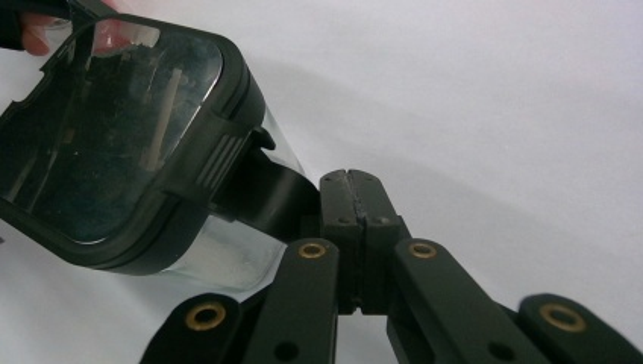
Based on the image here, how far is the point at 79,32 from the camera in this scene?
0.370ft

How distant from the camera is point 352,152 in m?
0.17

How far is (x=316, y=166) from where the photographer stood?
6.88 inches

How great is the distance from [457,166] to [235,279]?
0.12 m

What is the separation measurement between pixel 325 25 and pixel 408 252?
0.620 ft

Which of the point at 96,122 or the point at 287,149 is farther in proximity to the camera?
the point at 287,149

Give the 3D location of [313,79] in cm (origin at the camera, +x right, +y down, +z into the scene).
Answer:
(-0.5, -6.2, 20.0)

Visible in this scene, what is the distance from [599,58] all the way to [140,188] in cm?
21.1

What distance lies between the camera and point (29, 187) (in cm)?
9.8

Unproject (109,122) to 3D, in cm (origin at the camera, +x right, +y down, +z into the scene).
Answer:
(-6.3, -1.8, 9.8)

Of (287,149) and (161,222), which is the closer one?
(161,222)

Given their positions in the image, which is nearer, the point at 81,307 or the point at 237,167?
the point at 237,167

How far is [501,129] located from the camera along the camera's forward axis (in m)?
0.16

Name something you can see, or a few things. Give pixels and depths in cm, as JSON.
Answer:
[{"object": "container", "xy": [114, 137], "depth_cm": 9.6}]

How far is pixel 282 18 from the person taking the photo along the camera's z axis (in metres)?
0.23

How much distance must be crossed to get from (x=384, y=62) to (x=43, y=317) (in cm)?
23.5

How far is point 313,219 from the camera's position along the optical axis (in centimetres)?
9.2

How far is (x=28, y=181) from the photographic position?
99mm
